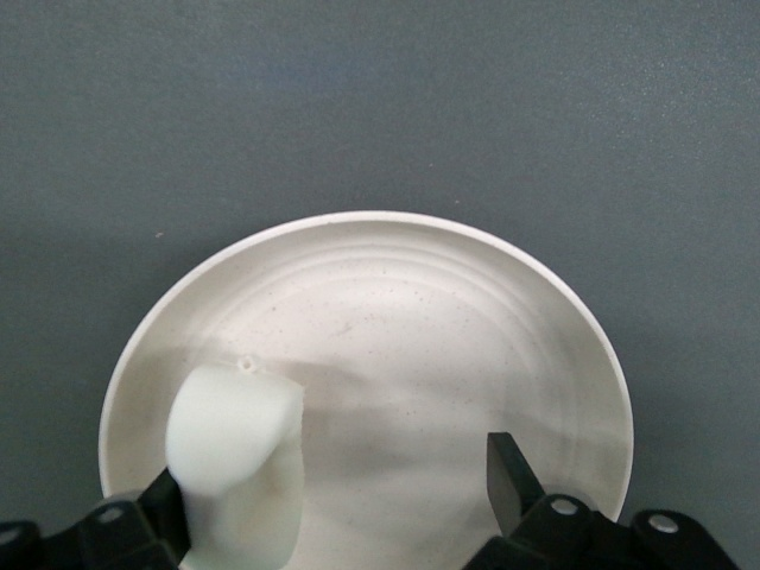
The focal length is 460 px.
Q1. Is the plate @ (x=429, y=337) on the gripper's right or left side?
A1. right

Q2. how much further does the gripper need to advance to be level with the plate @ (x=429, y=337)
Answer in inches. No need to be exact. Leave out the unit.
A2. 1

